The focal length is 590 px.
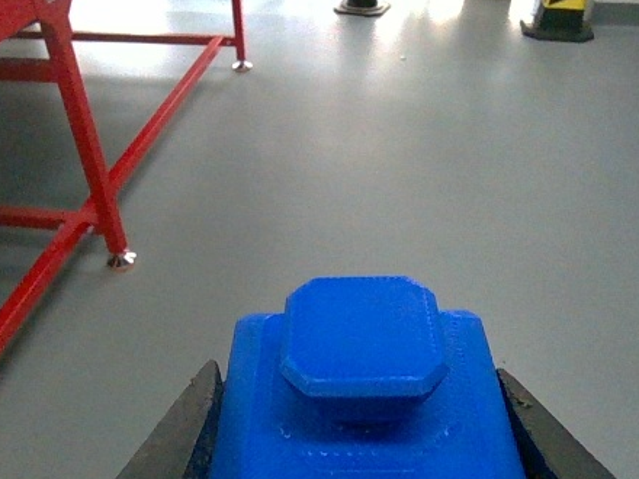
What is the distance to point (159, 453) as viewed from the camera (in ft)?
0.24

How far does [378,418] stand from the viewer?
0.07 meters

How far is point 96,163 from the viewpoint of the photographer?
4.608 feet

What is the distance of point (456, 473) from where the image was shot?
7.1cm

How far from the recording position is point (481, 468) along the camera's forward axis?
7.2 cm

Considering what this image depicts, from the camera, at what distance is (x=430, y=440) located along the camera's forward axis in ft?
0.25

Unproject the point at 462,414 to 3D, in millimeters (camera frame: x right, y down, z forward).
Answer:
(19, 24, 78)

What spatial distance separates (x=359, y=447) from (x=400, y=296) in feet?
0.07

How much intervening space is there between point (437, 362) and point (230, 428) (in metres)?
0.03

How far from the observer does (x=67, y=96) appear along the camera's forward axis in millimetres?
1277

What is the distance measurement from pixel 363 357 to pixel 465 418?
0.02 meters

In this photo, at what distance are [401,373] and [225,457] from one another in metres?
0.03

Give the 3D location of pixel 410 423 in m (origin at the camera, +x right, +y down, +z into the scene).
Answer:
(0.012, 0.024, 0.076)

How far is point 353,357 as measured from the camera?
71 mm

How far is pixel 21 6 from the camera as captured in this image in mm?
1069

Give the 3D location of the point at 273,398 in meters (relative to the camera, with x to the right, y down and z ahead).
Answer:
(-0.006, 0.022, 0.080)

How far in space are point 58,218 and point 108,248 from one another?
18.3 cm
